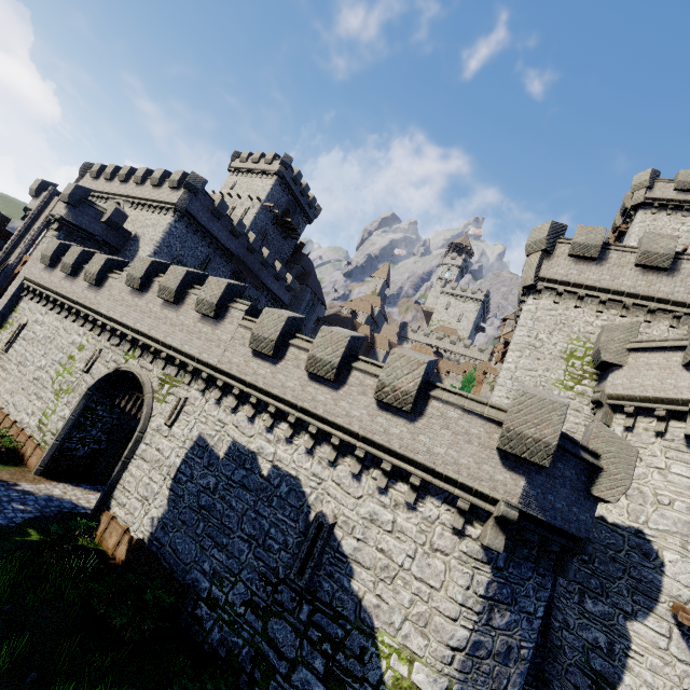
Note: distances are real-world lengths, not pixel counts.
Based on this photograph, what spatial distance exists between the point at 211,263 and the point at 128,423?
21.9 m

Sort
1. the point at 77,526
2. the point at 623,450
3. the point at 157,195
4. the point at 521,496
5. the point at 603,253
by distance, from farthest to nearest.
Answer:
the point at 157,195
the point at 603,253
the point at 77,526
the point at 623,450
the point at 521,496

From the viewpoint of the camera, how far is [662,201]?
2892 cm

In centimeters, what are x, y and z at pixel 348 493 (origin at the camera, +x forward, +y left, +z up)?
(1166, -13, -501)

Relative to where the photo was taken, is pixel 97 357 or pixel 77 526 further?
pixel 97 357

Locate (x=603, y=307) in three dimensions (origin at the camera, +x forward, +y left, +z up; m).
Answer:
(17.81, -13.33, 1.92)

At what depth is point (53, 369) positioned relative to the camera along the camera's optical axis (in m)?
20.0

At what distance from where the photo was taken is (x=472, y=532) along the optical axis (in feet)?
33.0

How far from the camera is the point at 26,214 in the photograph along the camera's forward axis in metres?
33.4

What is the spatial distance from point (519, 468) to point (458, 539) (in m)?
2.73

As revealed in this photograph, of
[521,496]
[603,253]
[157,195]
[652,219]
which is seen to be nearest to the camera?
[521,496]

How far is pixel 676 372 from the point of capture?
13.1 m

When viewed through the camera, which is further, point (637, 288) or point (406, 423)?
point (637, 288)

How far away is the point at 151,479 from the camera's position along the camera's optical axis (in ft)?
48.1

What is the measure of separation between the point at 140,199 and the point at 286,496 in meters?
35.5

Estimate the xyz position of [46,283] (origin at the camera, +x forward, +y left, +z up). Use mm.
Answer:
(22844, 19738, 4105)

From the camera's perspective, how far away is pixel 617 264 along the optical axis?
1808cm

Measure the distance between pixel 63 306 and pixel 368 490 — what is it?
2253 centimetres

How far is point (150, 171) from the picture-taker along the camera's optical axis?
118 ft

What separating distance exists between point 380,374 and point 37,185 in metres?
41.0

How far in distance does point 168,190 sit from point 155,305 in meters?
21.5

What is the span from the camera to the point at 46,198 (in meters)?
33.0

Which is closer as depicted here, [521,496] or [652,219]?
[521,496]
